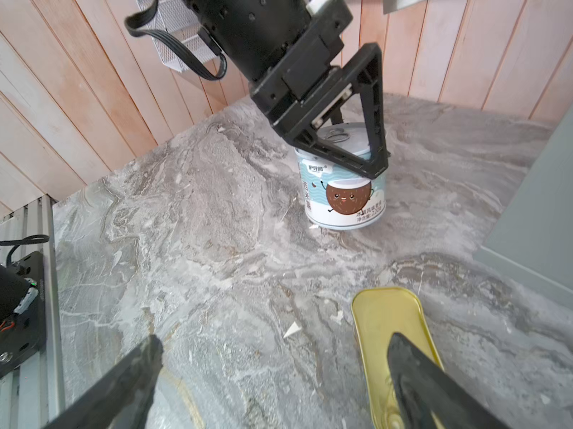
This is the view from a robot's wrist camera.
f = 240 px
The surface at (465, 95) is how far from the camera, in centimetres? Number only.
48.3
What distance is the surface at (109, 195) from the camera at, in centimetres? Number only.
48.0
The surface at (279, 131): less than 20 cm from camera?
yes
I want to know how far the surface at (516, 245) is from the camera. I need it in centimetres. Number only.
23.1
How far are the surface at (267, 48) and the surface at (465, 95) from each other, in centimetres? Number only.
51.1
Where along the depth axis is the surface at (267, 48), counting from the camera, in centimetres? Number only.
13.9
